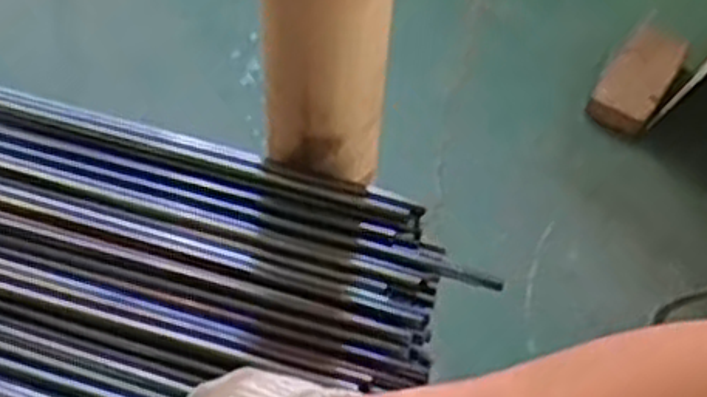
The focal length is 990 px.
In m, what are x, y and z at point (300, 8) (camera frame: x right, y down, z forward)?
(-0.034, -0.122, 0.640)

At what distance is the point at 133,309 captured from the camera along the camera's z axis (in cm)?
68.6

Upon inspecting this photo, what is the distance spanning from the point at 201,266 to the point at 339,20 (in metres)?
0.201

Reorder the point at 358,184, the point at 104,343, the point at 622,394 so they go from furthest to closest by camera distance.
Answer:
1. the point at 358,184
2. the point at 104,343
3. the point at 622,394

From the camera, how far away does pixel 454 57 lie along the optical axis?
217.8 cm

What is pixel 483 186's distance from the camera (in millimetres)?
1854

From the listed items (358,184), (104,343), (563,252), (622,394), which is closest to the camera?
(622,394)

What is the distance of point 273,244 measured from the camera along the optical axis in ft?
2.362

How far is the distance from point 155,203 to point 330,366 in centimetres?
18.4

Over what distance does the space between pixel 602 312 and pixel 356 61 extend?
46.80 inches

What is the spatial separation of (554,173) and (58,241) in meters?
1.302

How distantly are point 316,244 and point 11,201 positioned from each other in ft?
0.769

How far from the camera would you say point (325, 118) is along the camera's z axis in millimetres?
715

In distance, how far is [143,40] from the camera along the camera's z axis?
194.1 centimetres

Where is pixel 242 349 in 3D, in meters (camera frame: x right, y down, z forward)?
(-0.077, 0.105, 0.675)

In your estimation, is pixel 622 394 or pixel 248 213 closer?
pixel 622 394

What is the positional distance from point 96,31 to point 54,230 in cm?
133.9

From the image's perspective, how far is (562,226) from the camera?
1825 mm

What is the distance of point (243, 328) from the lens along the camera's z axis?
2.242 feet

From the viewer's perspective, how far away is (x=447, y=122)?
207.2 centimetres

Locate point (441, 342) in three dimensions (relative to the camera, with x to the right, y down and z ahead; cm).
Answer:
(14.8, 24.5, 169.7)

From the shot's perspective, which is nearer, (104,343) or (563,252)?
(104,343)
